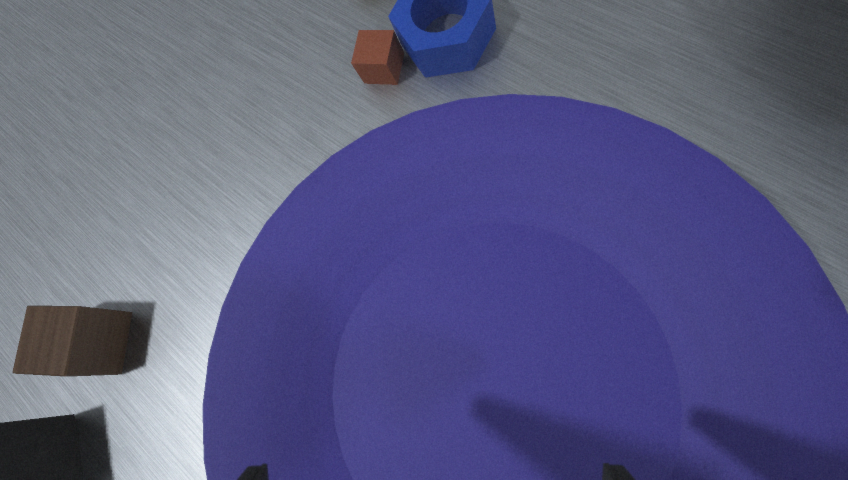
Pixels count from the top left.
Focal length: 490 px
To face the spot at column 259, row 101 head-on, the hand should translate 3.4 inches left and 3.7 inches up.
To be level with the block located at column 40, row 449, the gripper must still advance 3.1 inches.
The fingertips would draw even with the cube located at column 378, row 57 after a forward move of 4.8 inches.
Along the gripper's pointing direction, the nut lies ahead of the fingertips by 4.4 inches.
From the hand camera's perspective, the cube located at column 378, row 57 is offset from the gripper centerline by 4.4 inches up.
